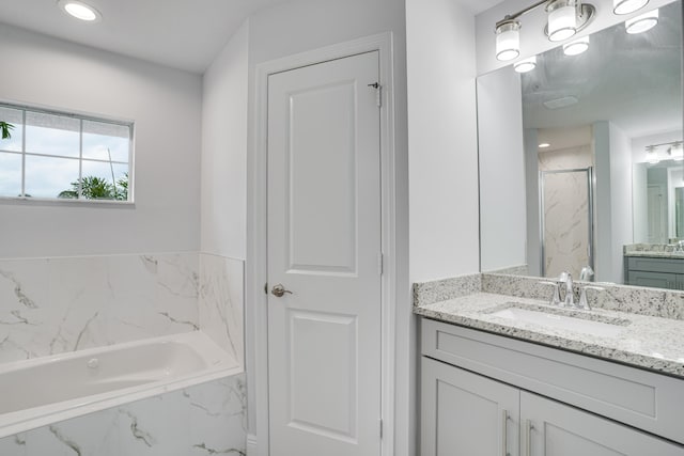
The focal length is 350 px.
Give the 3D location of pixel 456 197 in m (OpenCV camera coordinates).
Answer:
(0.59, -0.16, 1.79)

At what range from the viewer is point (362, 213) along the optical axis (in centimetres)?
163

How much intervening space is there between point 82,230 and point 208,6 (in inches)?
65.0

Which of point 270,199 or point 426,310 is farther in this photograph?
point 270,199

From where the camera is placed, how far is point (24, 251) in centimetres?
217

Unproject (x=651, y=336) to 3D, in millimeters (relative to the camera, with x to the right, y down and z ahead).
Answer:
(993, 350, 1125)

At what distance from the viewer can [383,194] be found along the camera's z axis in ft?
5.20

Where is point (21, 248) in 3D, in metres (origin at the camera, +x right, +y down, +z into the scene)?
(-1.98, 0.13, 2.17)

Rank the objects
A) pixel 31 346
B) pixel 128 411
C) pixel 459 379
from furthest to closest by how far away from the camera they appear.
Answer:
pixel 31 346
pixel 128 411
pixel 459 379

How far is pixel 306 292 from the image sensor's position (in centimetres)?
176

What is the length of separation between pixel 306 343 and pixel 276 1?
70.8 inches

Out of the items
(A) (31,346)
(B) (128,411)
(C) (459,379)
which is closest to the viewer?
(C) (459,379)

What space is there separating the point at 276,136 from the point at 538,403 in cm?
163

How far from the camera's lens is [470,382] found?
1.37 meters

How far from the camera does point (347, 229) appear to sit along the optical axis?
167 cm

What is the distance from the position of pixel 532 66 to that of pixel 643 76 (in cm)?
46

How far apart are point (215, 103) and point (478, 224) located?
2.00 metres

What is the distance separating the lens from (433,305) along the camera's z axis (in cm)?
157

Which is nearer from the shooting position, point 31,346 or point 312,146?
point 312,146

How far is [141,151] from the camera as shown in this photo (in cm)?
257

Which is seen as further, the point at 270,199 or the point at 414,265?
the point at 270,199

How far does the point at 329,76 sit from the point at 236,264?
1.18 metres

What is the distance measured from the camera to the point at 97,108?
241cm
